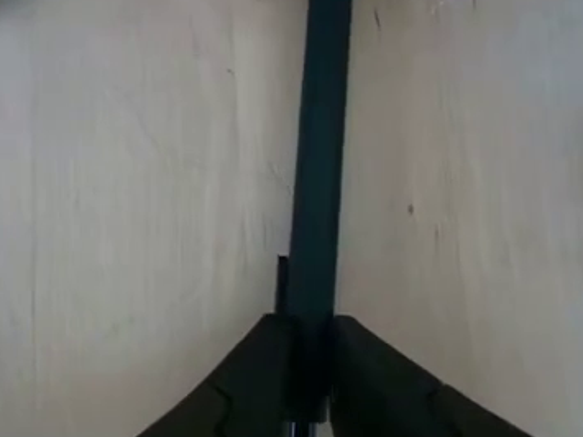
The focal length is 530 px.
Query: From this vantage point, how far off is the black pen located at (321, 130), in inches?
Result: 4.2 inches
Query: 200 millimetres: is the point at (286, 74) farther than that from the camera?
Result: No
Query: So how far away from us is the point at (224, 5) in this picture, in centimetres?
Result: 11.0 centimetres
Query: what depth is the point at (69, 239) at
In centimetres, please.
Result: 10.0 centimetres
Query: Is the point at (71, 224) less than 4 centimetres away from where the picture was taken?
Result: No
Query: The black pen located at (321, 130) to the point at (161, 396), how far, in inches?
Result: 2.3 inches
